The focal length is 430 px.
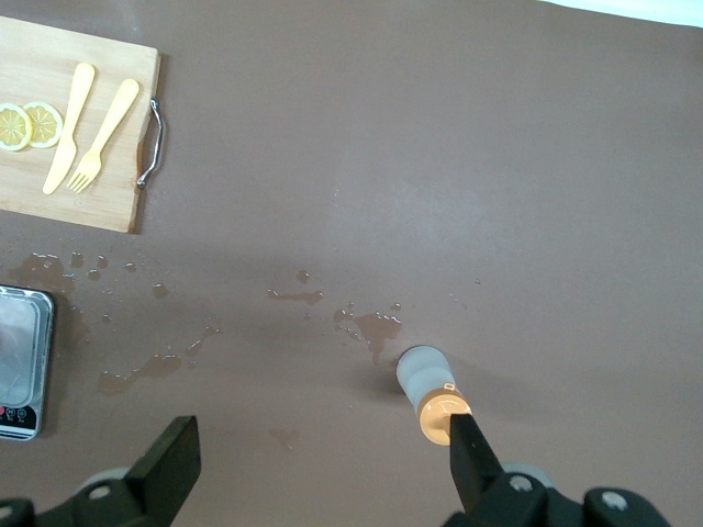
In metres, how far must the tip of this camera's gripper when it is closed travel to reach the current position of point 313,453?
0.472

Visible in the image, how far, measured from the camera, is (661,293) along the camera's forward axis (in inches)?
22.40

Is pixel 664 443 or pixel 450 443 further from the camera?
pixel 664 443

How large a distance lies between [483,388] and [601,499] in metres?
0.512

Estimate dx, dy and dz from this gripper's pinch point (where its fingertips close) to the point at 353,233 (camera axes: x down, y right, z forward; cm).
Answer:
(-10.2, 1.0, 40.2)

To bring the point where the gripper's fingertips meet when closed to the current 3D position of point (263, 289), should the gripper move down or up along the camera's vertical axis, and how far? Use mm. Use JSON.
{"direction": "up", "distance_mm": 27}

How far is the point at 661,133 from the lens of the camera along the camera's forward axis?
0.554 m

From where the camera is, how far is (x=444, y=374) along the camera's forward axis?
1.575 feet

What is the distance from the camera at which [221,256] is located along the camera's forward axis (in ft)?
1.865

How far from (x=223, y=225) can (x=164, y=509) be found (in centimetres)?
47.6

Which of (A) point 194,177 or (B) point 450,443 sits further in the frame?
(A) point 194,177

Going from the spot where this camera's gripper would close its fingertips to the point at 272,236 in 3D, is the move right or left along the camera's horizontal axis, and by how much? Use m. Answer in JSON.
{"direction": "left", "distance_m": 0.097}

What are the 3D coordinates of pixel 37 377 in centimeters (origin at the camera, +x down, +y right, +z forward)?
(14.7, -41.3, 55.0)

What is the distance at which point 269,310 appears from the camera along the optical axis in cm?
57.3

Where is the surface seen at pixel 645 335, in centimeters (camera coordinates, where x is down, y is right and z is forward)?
(9.6, 39.7, 57.3)

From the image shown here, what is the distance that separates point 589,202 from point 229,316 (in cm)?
50.5

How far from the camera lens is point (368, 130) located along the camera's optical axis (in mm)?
556

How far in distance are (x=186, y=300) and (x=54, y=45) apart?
0.363m

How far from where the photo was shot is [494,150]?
0.557 m

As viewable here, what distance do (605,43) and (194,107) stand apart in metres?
0.542

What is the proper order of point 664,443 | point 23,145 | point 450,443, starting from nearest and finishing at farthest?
point 450,443
point 23,145
point 664,443

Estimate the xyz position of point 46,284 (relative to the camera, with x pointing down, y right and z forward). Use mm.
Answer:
(27, -418, 572)

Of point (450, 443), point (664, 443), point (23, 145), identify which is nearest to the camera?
point (450, 443)

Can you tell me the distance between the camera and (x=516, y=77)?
55.0 centimetres

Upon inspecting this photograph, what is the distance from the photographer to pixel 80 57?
535mm

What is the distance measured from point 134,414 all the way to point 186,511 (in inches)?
6.14
